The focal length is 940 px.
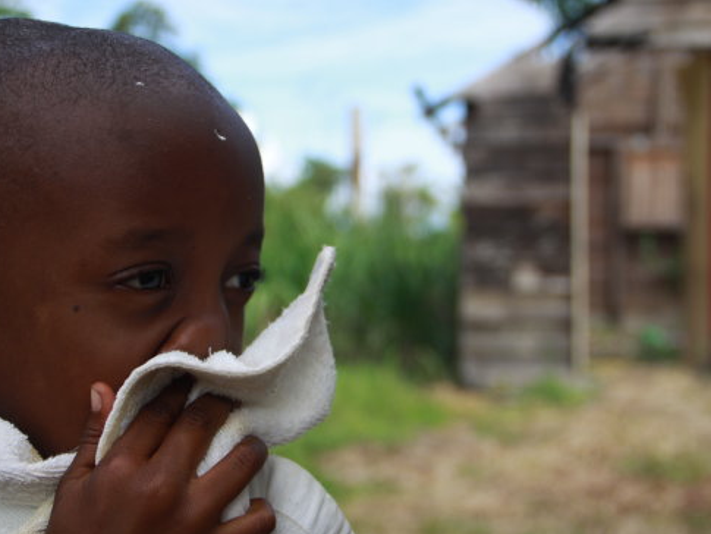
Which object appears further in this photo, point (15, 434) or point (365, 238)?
point (365, 238)

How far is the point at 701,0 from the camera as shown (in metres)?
7.46

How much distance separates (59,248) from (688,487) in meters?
4.40

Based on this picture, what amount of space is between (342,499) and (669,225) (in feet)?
25.4

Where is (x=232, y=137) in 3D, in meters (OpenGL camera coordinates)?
(-0.14, 0.15, -1.06)

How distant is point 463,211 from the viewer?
7676 mm

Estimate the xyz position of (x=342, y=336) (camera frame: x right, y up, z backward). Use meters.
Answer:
(-0.11, -0.60, -8.09)

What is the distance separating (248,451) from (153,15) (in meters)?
8.51

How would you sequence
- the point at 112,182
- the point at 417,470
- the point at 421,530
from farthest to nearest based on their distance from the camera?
the point at 417,470 → the point at 421,530 → the point at 112,182

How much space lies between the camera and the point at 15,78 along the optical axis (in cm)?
101

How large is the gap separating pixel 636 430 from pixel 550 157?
2.55 meters

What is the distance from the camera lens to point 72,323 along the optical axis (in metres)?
0.99

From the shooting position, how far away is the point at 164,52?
111cm

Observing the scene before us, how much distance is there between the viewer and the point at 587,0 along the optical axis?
45.5 feet

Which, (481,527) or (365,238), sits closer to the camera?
(481,527)

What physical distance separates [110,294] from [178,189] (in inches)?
5.2

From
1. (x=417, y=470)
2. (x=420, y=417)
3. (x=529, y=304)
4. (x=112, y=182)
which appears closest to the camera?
(x=112, y=182)

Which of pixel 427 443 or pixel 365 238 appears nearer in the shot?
pixel 427 443

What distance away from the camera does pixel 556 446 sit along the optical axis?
5600mm

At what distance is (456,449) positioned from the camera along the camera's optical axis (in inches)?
220

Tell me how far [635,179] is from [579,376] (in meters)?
4.74

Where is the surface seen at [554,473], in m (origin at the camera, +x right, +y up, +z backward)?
(1.07, -1.10, -5.07)

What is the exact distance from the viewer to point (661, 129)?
12.6 metres
